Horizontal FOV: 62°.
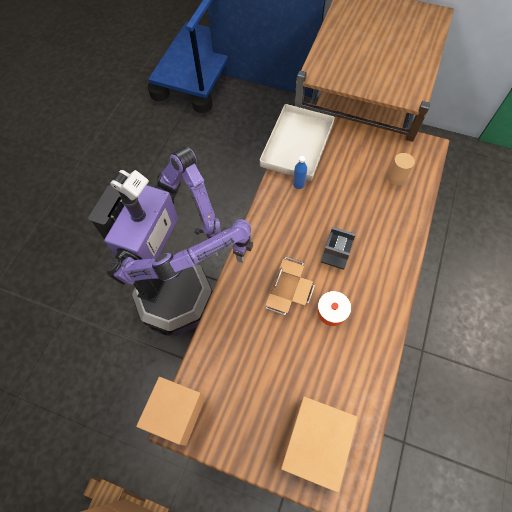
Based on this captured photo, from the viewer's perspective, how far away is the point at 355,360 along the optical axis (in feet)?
6.752

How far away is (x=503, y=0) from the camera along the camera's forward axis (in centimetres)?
266.5

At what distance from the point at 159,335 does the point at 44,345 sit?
78.5cm

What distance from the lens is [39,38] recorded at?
425.6 centimetres

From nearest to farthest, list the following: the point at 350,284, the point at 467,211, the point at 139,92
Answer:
the point at 350,284 < the point at 467,211 < the point at 139,92

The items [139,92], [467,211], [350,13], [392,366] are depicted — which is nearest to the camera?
[392,366]

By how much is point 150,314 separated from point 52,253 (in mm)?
1060

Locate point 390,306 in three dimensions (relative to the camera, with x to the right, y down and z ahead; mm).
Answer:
(688, 258, 2174)

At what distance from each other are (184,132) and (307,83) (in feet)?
4.901

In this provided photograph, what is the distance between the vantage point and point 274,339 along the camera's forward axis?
6.918ft

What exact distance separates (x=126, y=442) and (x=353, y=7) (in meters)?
3.167

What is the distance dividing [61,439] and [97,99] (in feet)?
9.406

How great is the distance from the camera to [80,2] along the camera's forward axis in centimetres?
449.2

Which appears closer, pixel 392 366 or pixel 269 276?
pixel 392 366

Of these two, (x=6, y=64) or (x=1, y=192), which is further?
(x=6, y=64)

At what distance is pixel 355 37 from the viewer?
106.27 inches

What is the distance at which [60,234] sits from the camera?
10.756 ft

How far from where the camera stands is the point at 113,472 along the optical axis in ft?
8.403

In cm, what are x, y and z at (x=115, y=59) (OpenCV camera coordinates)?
(-135.9, -190.1, 410.9)

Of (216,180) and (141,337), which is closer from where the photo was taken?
(141,337)

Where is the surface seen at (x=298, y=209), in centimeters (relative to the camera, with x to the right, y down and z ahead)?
(24.3, -26.6, 243.3)

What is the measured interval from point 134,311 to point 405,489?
2.058 metres

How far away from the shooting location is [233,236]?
1697 mm
